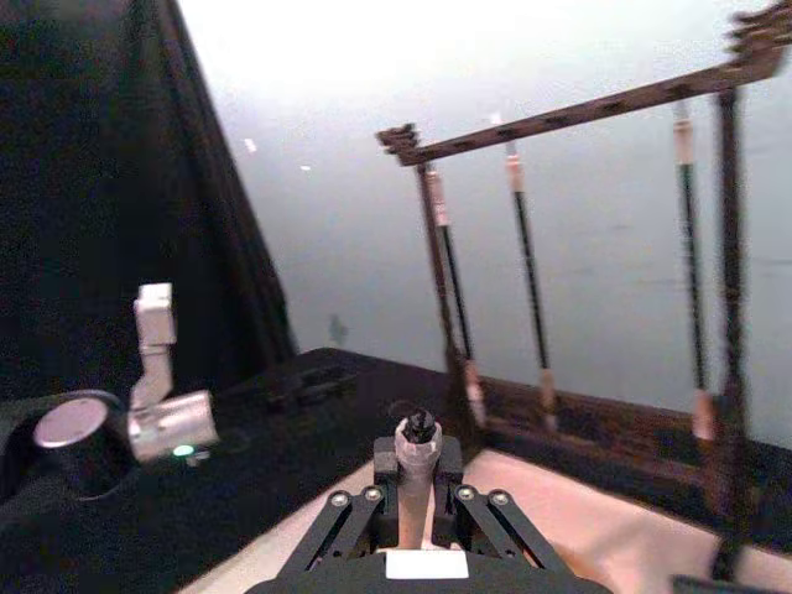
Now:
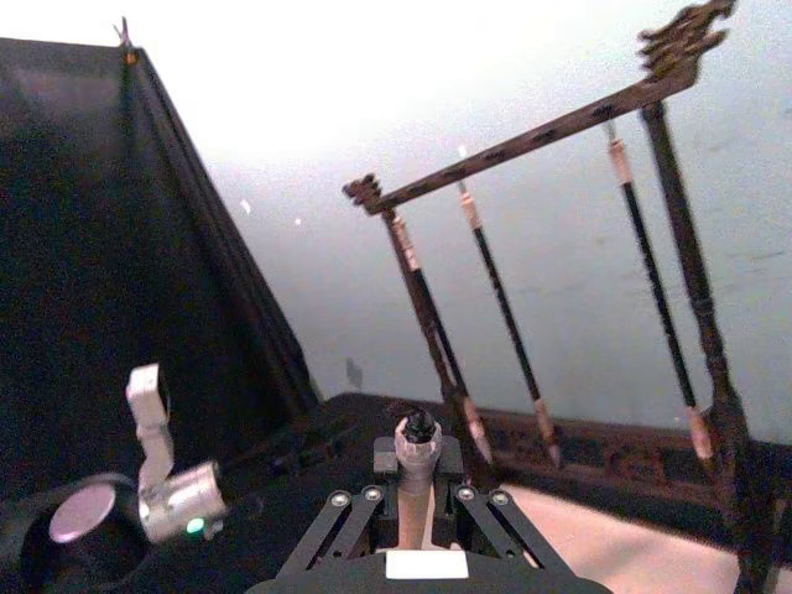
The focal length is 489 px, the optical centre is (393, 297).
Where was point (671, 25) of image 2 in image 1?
[770, 10]
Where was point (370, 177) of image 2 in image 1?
[409, 127]
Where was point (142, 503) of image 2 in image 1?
[133, 421]
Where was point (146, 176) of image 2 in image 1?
[150, 95]
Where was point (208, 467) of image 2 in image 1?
[203, 395]
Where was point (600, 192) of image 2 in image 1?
[631, 178]
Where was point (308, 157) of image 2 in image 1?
[329, 101]
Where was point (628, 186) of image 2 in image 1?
[686, 167]
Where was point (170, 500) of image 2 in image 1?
[162, 422]
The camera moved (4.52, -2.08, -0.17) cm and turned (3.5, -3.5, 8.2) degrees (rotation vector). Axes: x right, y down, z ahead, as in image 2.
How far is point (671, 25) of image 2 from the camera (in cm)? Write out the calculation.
Match in image 1: (770, 10)
Lens distortion: small
Without the rotation = (770, 10) rotated by (-3.5, 3.5, -8.2) degrees = (760, -16)
Parallax in x = 760 - 671 = 89 px
Pixels from centre = 760 - 393 = 367 px
Depth = (focal length * move right - pixels from centre * move ahead) / parallax = (489 * 4.52 - 367 * (-0.17)) / 89 = (2210.28 - (-62.39)) / 89 = 2272.67 / 89 = 25.5 cm
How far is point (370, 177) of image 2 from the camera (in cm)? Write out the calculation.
Match in image 1: (409, 127)
Lens distortion: small
Without the rotation = (409, 127) rotated by (-3.5, 3.5, -8.2) degrees = (416, 157)
Parallax in x = 416 - 370 = 46 px
Pixels from centre = 416 - 393 = 23 px
Depth = (focal length * move right - pixels from centre * move ahead) / parallax = (489 * 4.52 - 23 * (-0.17)) / 46 = (2210.28 - (-3.91)) / 46 = 2214.19 / 46 = 48.1 cm
